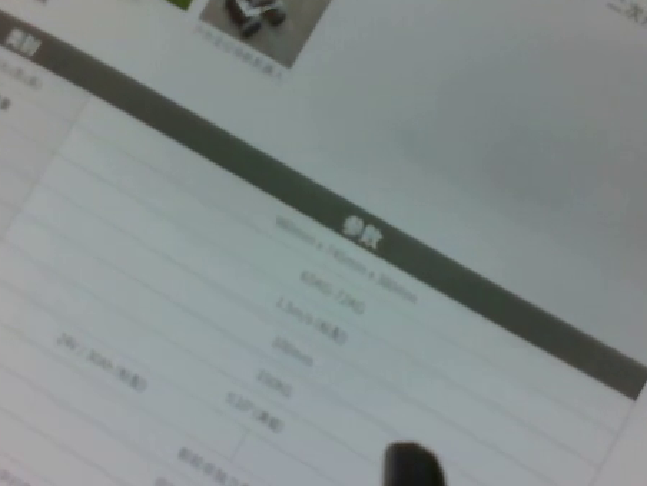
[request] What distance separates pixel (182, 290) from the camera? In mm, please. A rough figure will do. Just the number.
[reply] 203
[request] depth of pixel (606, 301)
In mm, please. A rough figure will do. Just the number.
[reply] 197
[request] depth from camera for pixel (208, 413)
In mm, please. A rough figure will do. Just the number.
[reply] 197
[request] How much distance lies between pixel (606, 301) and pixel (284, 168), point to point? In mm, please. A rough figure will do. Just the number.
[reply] 79
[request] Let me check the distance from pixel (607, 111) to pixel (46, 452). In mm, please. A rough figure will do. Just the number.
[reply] 151
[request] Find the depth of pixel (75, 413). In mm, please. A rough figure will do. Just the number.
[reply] 200
